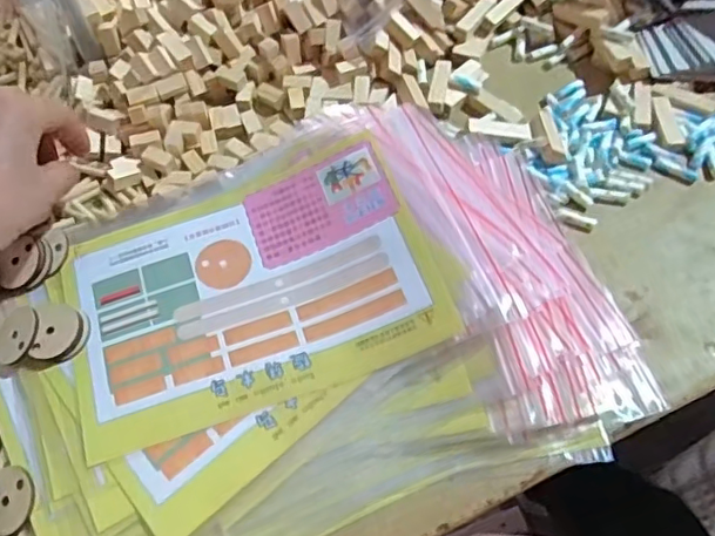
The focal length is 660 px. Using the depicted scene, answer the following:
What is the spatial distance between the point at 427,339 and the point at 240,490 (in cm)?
12.5

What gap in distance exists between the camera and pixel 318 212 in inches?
15.74

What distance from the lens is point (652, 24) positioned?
47.3cm

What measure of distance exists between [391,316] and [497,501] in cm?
10.8

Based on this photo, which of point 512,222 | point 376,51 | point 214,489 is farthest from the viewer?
point 376,51

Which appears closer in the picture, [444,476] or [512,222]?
[444,476]

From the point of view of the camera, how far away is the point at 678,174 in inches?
17.32

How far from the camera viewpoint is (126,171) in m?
0.432

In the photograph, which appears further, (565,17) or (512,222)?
(565,17)

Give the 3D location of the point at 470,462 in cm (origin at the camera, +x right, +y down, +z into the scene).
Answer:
(5.8, 10.1, 34.9)

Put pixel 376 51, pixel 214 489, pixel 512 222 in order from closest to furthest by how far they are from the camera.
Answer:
pixel 214 489 < pixel 512 222 < pixel 376 51

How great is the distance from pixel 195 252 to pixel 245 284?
40mm

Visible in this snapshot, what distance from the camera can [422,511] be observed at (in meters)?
0.337

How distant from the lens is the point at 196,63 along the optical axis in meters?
0.453

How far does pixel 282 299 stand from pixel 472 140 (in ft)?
0.527

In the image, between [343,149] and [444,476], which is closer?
[444,476]

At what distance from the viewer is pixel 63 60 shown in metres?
0.461

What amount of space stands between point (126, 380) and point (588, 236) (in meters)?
0.286

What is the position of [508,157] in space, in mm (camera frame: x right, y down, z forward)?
(91, -67, 418)

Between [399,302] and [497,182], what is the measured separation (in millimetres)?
99

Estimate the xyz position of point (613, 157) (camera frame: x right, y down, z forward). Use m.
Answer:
(0.161, -0.070, 0.443)

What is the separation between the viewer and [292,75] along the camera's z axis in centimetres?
47.6

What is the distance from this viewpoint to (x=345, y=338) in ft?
1.192
